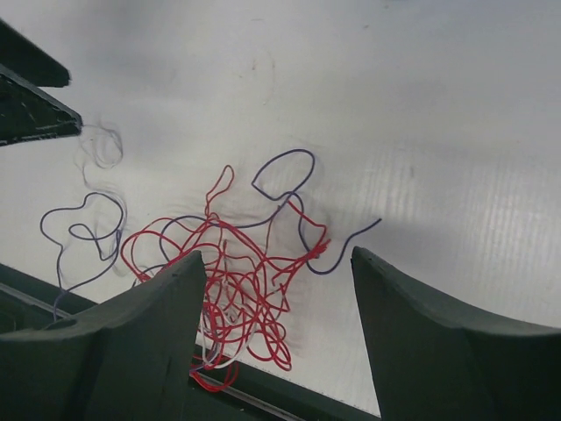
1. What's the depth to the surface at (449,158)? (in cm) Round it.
That's 21 centimetres.
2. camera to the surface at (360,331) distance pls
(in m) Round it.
It's 0.23 metres away.
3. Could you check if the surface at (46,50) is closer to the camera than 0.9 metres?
Yep
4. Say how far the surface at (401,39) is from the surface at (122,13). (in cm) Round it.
Close to 25 centimetres.
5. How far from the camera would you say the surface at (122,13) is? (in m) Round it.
Around 0.31 metres.
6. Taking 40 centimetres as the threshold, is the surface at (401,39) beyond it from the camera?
Nope
